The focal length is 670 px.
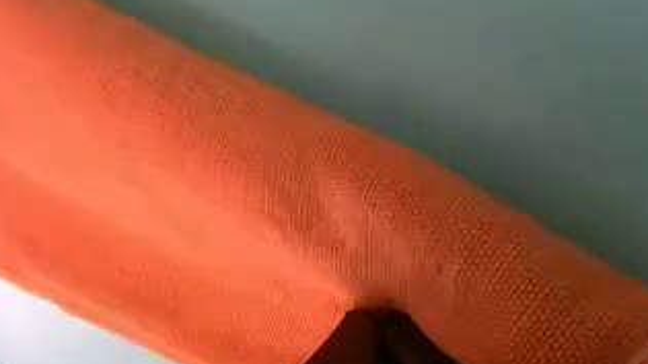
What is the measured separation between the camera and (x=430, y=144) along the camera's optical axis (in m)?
0.108

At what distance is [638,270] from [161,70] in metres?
0.087

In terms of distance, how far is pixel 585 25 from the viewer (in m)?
0.084

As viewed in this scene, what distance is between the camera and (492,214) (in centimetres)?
10.0

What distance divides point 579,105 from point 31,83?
10.4 cm

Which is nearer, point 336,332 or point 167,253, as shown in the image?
point 336,332

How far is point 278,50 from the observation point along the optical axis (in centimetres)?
11.8

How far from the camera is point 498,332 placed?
0.098 meters

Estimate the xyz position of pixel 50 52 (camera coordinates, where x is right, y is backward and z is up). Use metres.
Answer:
(-0.053, -0.131, 0.025)

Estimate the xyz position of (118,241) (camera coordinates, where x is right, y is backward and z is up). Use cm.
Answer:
(-4.4, -14.2, -1.3)

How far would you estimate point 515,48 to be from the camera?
91 mm

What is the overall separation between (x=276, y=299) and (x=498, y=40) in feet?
0.201

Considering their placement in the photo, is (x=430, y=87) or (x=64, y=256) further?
(x=64, y=256)

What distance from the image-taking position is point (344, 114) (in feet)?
0.380

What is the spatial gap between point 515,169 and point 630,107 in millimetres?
20

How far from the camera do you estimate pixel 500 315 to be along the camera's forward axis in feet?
0.320

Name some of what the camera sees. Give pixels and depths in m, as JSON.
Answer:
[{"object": "roll", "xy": [373, 272], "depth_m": 0.106}]
